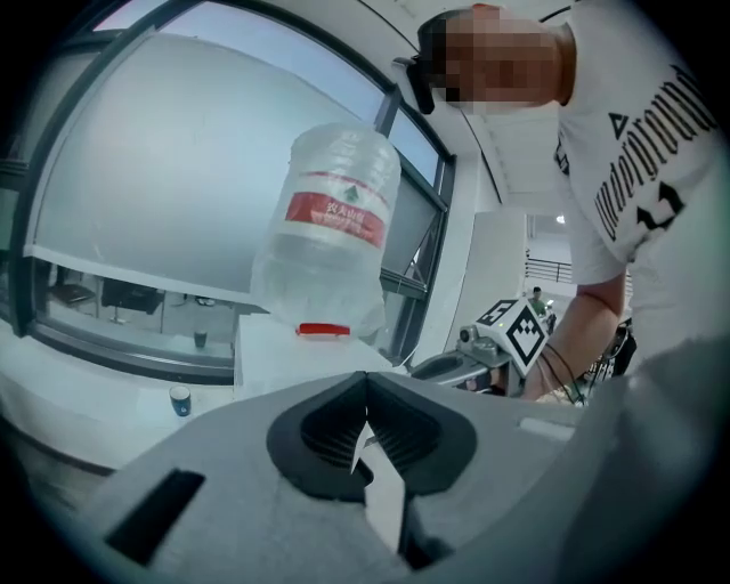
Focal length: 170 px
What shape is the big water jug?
Roughly cylindrical
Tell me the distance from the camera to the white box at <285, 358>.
~25 centimetres
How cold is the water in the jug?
I can't tell the water's temperature from the photo.
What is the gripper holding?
Nothing
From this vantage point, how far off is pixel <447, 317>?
~131 centimetres
